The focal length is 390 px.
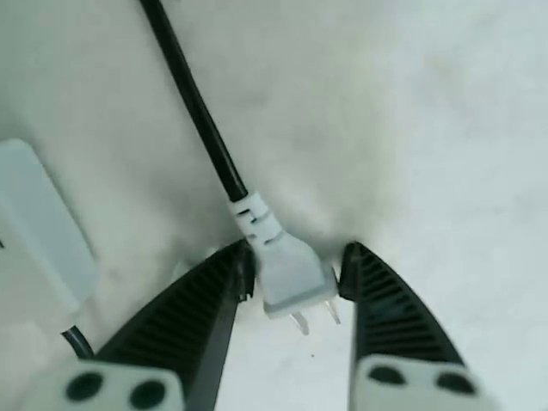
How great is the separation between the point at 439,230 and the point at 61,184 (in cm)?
11.0

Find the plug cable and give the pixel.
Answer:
[192,110]

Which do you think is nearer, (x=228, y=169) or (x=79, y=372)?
(x=79, y=372)

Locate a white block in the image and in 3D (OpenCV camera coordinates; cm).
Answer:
(38, 219), at (-6.2, 0.4, 10.3)

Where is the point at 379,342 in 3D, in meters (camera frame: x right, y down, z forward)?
(0.024, 0.031, 0.086)

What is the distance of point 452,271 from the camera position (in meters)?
0.120

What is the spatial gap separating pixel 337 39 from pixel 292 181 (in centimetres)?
3.8

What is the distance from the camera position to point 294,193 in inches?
4.33

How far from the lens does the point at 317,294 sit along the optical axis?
115mm

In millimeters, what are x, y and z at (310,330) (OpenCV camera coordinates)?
(13, 44, 135)

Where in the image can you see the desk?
(446,129)

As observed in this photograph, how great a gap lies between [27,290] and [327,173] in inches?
3.42

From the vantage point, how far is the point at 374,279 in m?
0.106

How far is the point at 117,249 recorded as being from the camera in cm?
12.3

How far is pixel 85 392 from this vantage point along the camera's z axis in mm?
72

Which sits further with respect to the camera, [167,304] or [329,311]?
[329,311]

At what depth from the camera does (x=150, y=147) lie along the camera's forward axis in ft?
0.346

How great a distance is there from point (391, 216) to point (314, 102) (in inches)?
1.59

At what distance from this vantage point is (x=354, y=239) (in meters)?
0.116
